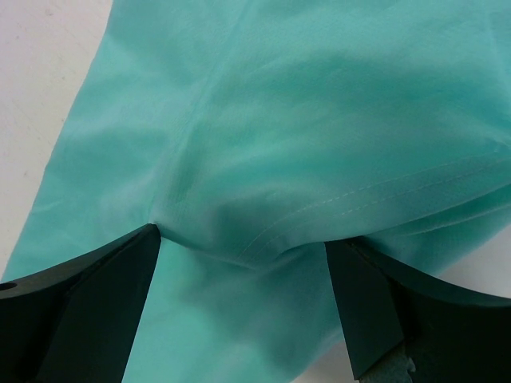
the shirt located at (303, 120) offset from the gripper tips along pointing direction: 2.3 cm
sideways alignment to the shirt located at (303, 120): right 2.6 cm
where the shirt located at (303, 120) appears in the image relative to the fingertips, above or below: above
